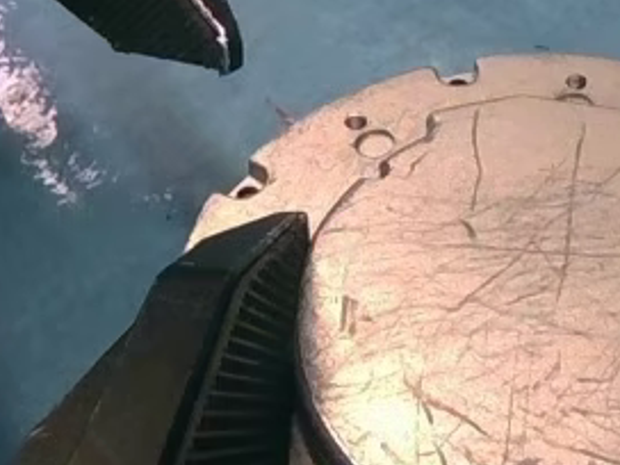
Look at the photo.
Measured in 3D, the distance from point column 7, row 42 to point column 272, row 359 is 17.4 cm.
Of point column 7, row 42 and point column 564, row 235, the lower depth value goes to point column 564, row 235.
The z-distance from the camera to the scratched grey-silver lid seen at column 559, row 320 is 9.3 cm.
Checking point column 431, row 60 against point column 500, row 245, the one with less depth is point column 500, row 245.
